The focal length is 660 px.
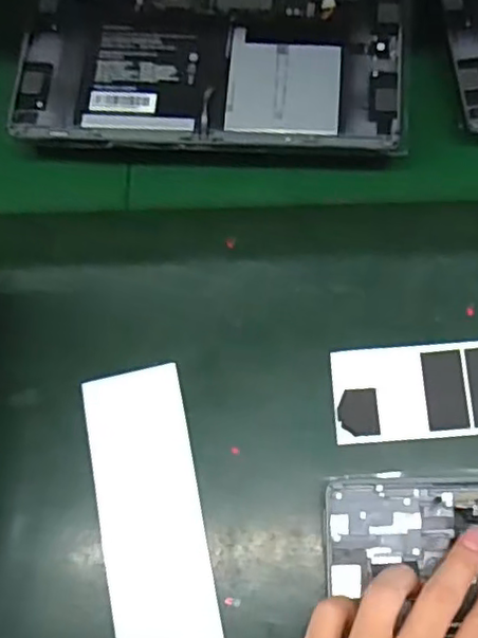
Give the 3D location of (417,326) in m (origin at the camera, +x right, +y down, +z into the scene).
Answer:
(0.109, 0.005, 0.400)

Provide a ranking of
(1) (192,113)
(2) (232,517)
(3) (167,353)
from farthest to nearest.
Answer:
(1) (192,113)
(3) (167,353)
(2) (232,517)

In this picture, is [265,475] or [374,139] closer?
[265,475]

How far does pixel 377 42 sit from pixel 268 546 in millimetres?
340

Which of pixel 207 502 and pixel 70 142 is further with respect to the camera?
pixel 70 142

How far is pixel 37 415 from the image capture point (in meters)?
0.412

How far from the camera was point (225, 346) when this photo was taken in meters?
0.412

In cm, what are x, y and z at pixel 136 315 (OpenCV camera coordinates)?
(-6.2, 0.0, 42.5)

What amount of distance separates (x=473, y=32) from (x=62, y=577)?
1.457 feet

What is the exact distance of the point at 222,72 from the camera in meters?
0.474

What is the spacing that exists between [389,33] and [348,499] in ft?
1.052

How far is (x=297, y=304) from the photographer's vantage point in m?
0.415

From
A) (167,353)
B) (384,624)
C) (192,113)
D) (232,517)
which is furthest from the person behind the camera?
(192,113)

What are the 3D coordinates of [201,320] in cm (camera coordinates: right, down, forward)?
(-2.2, 0.2, 42.0)

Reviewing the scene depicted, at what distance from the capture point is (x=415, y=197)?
0.431 metres

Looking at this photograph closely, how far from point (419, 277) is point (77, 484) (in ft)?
0.787

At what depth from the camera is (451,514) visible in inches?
13.04

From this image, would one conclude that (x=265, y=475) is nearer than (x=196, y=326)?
Yes

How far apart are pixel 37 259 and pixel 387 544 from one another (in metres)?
0.280

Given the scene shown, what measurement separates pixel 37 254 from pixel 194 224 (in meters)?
0.100

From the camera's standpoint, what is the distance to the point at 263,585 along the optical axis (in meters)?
0.352

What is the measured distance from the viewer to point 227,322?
41.6 cm

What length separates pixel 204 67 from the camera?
1.566ft
